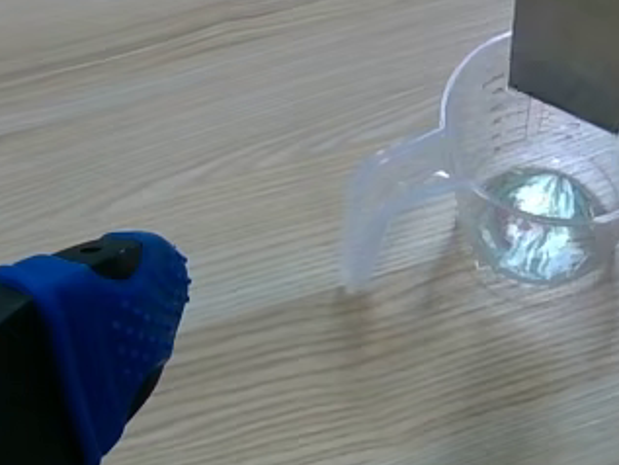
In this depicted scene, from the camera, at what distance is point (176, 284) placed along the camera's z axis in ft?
0.366

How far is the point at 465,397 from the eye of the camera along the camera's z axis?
0.327 m

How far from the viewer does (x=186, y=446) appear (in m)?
0.340

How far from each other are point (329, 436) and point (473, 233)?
0.358ft

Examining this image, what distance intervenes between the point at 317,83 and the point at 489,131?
10.9 cm

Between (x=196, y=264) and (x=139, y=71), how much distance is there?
0.129m

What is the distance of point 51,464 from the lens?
0.093m

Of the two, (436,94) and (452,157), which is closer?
(452,157)

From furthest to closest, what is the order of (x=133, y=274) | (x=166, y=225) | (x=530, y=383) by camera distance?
(x=166, y=225), (x=530, y=383), (x=133, y=274)

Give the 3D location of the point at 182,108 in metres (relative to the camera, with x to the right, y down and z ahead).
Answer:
(-0.066, -0.067, 0.427)

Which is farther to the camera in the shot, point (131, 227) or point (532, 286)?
point (131, 227)

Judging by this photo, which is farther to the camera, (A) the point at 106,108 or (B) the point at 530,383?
(A) the point at 106,108

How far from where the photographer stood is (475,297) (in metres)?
0.347

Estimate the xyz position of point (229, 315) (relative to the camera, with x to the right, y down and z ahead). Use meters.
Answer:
(-0.036, 0.038, 0.365)

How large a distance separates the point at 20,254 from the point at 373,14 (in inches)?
8.88

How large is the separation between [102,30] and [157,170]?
10.8cm

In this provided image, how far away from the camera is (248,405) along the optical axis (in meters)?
0.343

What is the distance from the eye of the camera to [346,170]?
391 mm

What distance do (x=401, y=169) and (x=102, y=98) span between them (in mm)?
208

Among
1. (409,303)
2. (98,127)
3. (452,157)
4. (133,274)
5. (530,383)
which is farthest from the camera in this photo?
(98,127)

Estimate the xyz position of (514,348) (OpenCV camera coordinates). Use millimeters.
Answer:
(91, 52, 333)

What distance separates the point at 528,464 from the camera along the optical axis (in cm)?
30.9

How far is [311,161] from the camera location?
0.397 metres
